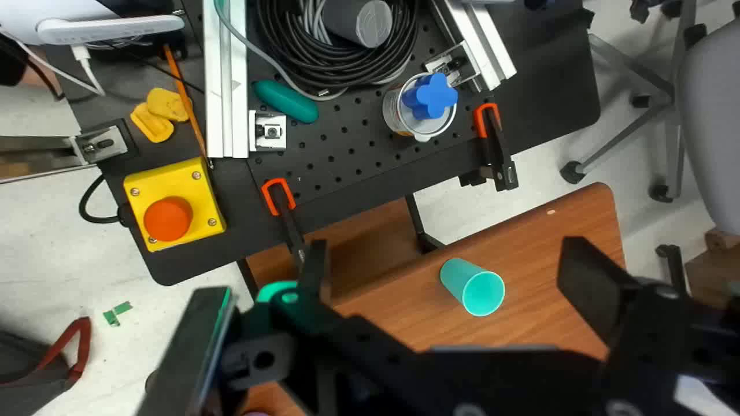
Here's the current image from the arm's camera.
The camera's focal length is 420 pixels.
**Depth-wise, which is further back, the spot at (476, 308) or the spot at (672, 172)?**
the spot at (672, 172)

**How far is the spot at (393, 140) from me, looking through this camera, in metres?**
about 0.518 meters

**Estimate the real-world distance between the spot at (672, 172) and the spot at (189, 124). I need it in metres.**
about 1.691 meters

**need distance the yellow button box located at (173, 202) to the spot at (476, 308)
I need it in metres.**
about 0.337 meters

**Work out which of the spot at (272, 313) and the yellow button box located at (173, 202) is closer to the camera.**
the spot at (272, 313)

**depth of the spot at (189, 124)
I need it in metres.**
about 0.464 meters

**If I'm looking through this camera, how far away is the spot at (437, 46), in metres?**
about 0.507 meters

